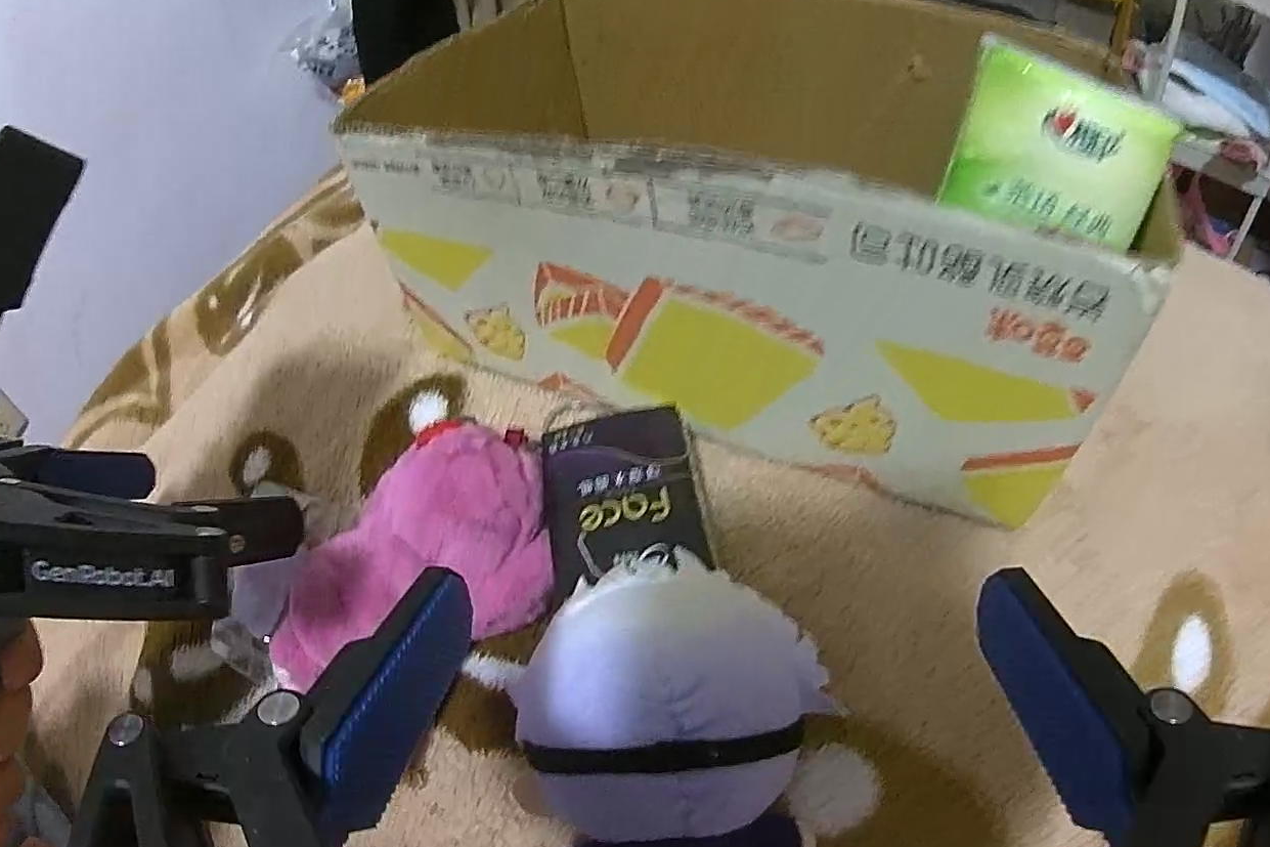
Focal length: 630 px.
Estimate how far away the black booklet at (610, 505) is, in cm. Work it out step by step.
Actual size ≈ 4.6 cm
Endpoints: (544, 520), (696, 488)
Size in the image = sqrt((696 - 544)^2 + (520 - 488)^2) = 155 px
Distance = focal length * actual size / size in the image = 630 * 4.6 / 155 = 18.7 cm
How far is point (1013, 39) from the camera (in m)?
0.192
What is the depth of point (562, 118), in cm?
28.1
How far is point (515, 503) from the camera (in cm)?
17.5
